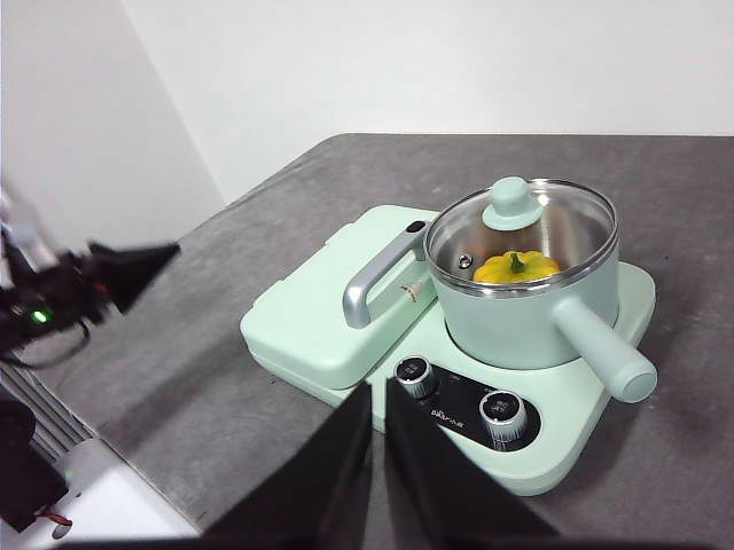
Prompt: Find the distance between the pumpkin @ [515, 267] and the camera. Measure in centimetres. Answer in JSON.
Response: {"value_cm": 44.1}

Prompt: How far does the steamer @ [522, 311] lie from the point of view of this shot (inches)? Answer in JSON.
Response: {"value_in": 15.3}

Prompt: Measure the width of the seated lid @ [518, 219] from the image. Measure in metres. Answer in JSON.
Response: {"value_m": 0.093}

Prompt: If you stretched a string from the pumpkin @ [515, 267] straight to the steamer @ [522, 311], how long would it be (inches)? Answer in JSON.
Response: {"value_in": 2.4}

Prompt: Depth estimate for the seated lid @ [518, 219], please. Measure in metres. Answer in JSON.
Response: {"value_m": 0.406}

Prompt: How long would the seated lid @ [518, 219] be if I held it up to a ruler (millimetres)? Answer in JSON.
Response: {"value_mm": 151}

